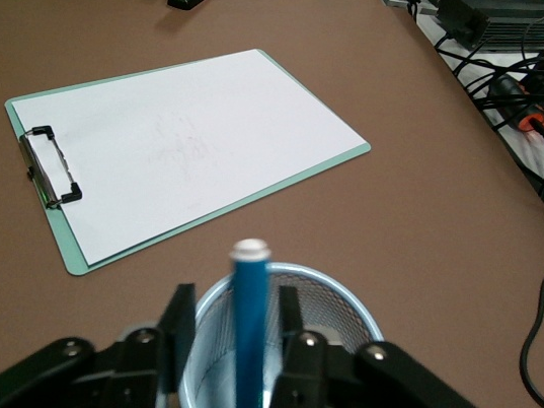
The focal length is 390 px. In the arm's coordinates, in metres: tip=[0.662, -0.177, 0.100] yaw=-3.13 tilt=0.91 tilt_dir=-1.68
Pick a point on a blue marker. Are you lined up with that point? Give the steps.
Blue marker: at (250, 328)
Spot straight below the gripper: (239, 309)
Error right in the image ≈ 0.003 m
Error up in the image ≈ -0.014 m
Image right, in the arm's axes = (cos(yaw), sin(yaw)) = (cos(-3.13), sin(-3.13)) = (-1.000, -0.012)
Image up, in the arm's axes = (-sin(yaw), cos(yaw)) = (0.012, -1.000)
Move = error right × image right + error up × image up = 0.003 × (-1.000, -0.012) + (-0.014) × (0.012, -1.000) = (-0.003, 0.014) m
Goal = tip + move = (0.662, -0.177) + (-0.003, 0.014) = (0.659, -0.163) m
Distance to move = √((-0.003)² + 0.014²) = 0.014 m
Lined up (within 0.02 m)? 0.014 < 0.02, so yes
